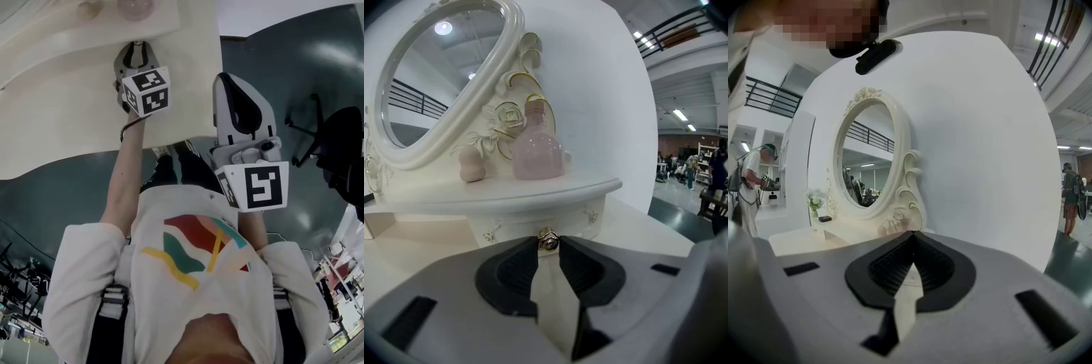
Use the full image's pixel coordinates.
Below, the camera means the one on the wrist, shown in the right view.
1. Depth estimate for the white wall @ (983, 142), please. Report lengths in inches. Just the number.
12.6
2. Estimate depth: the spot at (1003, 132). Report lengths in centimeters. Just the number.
28.6
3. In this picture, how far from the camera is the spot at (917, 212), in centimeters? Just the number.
35.6
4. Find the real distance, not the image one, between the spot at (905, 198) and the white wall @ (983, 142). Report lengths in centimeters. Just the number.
34.5
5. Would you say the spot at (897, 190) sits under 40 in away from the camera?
yes
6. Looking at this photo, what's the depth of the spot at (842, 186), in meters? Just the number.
0.583
